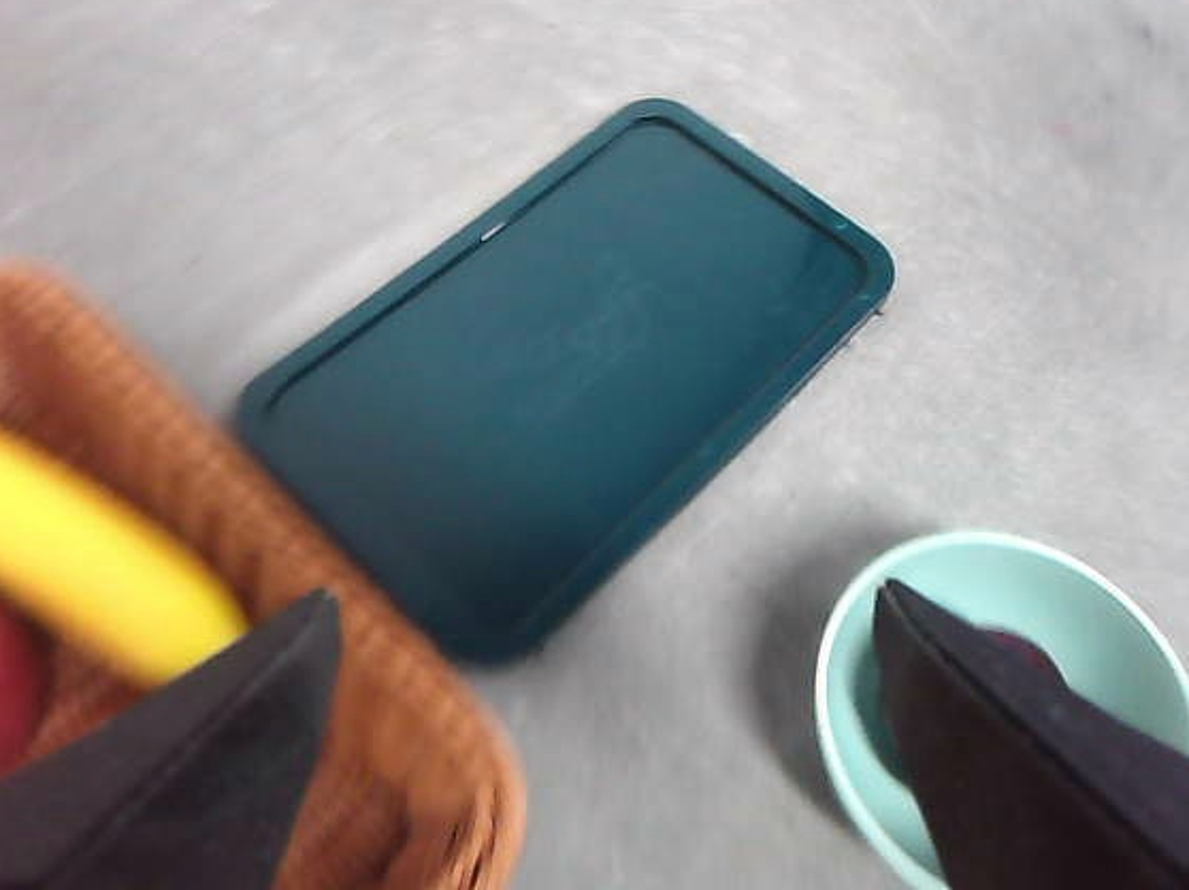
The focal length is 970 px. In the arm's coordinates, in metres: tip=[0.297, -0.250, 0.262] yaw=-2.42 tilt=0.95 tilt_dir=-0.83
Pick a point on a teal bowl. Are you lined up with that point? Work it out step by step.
Teal bowl: at (1008, 582)
Where the gripper would land if lowered straight down: (631, 874)
Error right in the image ≈ 0.137 m
Error up in the image ≈ 0.090 m
Image right, in the arm's axes = (cos(yaw), sin(yaw)) = (cos(-2.42), sin(-2.42)) = (-0.751, -0.661)
Image up, in the arm's axes = (-sin(yaw), cos(yaw)) = (0.661, -0.751)
Move = error right * image right + error up * image up = 0.137 * (-0.751, -0.661) + 0.090 * (0.661, -0.751) = (-0.043, -0.158) m
New position = tip + move = (0.297, -0.250) + (-0.043, -0.158) = (0.254, -0.408) m
Distance to move = sqrt((-0.043)^2 + (-0.158)^2) = 0.164 m
Lined up (within 0.02 m)? 0.164 >= 0.02, so no
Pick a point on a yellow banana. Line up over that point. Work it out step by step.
Yellow banana: at (5, 512)
Where the gripper would land if lowered straight down: (631, 874)
Error right in the image ≈ -0.205 m
Error up in the image ≈ 0.099 m
Image right, in the arm's axes = (cos(yaw), sin(yaw)) = (cos(-2.42), sin(-2.42)) = (-0.751, -0.661)
Image up, in the arm's axes = (-sin(yaw), cos(yaw)) = (0.661, -0.751)
Move = error right * image right + error up * image up = -0.205 * (-0.751, -0.661) + 0.099 * (0.661, -0.751) = (0.219, 0.061) m
New position = tip + move = (0.297, -0.250) + (0.219, 0.061) = (0.516, -0.189) m
Distance to move = sqrt(0.219^2 + 0.061^2) = 0.227 m
Lined up to begin with (within 0.02 m)? 0.227 >= 0.02, so no
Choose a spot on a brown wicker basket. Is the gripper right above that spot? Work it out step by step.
Brown wicker basket: at (412, 805)
Where the gripper would land if lowered straight down: (631, 874)
Error right in the image ≈ -0.071 m
Error up in the image ≈ 0.017 m
Image right, in the arm's axes = (cos(yaw), sin(yaw)) = (cos(-2.42), sin(-2.42)) = (-0.751, -0.661)
Image up, in the arm's axes = (-sin(yaw), cos(yaw)) = (0.661, -0.751)
Move = error right * image right + error up * image up = -0.071 * (-0.751, -0.661) + 0.017 * (0.661, -0.751) = (0.065, 0.034) m
New position = tip + move = (0.297, -0.250) + (0.065, 0.034) = (0.362, -0.216) m
Distance to move = sqrt(0.065^2 + 0.034^2) = 0.073 m
Lined up (within 0.02 m)? 0.073 >= 0.02, so no
